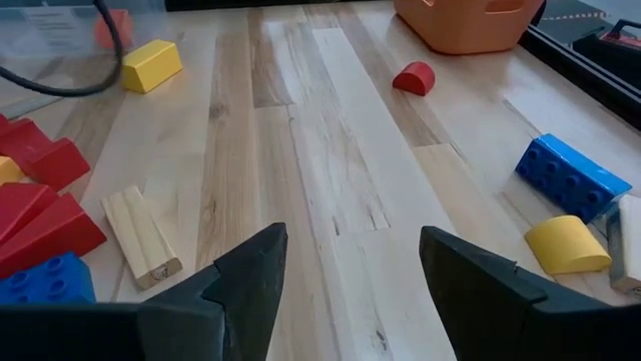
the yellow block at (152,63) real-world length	6 cm
